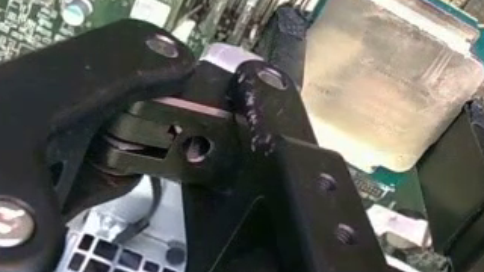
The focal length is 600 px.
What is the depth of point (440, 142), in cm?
15.1
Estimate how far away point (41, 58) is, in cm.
8.5
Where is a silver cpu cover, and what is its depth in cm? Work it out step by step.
Position in the image: (392, 71)
Opposite edges: (307, 36), (452, 118)
Apparent span = √((452 - 307)² + (118 - 36)²) = 167 px
Actual span ≈ 4.1 cm
Distance from the camera = focal length · actual span / apparent span = 600 · 4.1 / 167 = 14.7 cm
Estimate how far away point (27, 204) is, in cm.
6.3
